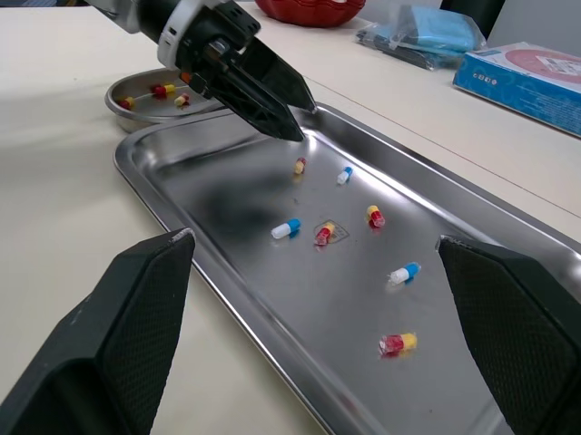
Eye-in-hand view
[INFO] the spot at (189, 264) depth from viewpoint: 10 centimetres.
[INFO] the spot at (282, 106) depth from viewpoint: 25 centimetres.
[INFO] depth excess of the spot at (406, 129) over the spot at (362, 415): 24 centimetres.
[INFO] which farther the spot at (567, 349) vs the spot at (324, 200): The spot at (324, 200).
[INFO] the spot at (182, 279) z-depth: 9 centimetres.
[INFO] d(the spot at (189, 264), the spot at (567, 349)): 8 centimetres.
[INFO] straight-line distance the spot at (362, 415) to the spot at (406, 129): 32 centimetres.
[INFO] distance between the spot at (324, 200) and the spot at (282, 106): 8 centimetres.
